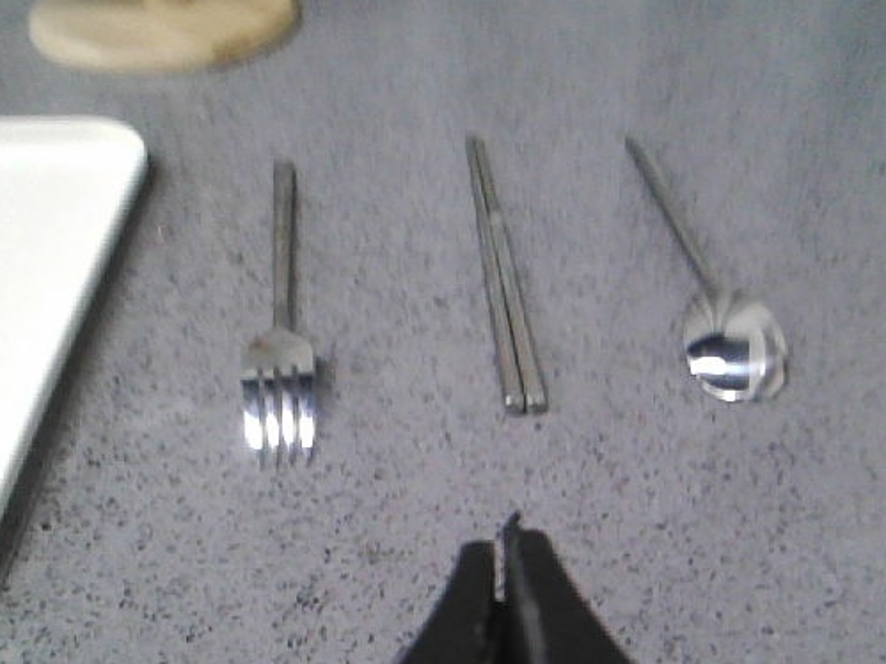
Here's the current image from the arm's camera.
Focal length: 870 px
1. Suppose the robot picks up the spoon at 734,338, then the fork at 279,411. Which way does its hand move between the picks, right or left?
left
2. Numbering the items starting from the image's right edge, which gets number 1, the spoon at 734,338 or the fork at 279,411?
the spoon
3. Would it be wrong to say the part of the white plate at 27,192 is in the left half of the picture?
no
